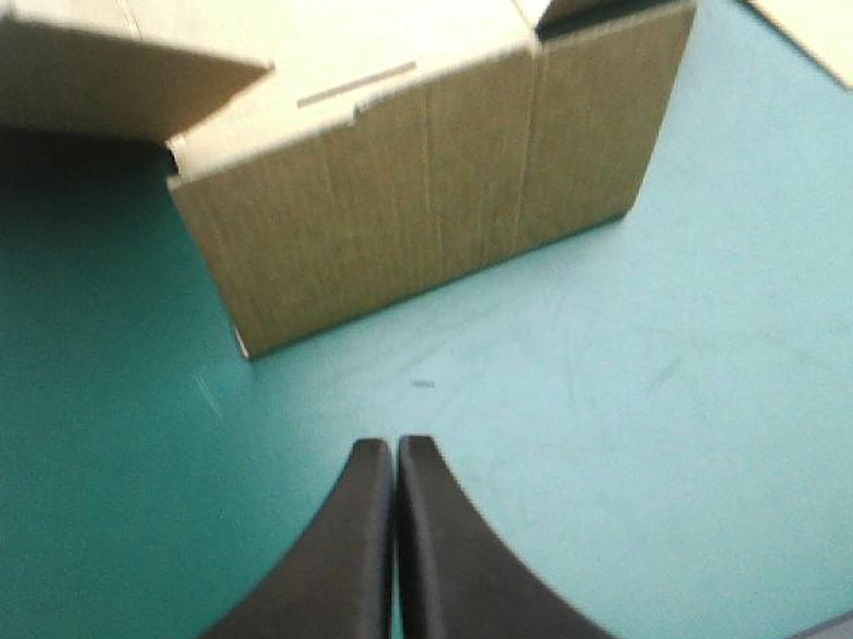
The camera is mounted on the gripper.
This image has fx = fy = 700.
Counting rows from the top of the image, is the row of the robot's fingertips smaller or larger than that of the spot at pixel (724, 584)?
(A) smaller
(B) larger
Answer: A
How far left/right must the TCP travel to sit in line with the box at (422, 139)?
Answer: Right 0.009 m.
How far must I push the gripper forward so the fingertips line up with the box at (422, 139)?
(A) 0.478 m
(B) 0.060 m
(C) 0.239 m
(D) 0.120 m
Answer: D
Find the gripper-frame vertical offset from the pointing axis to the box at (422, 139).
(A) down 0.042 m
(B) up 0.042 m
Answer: B
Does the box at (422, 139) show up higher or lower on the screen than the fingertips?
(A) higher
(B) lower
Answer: A
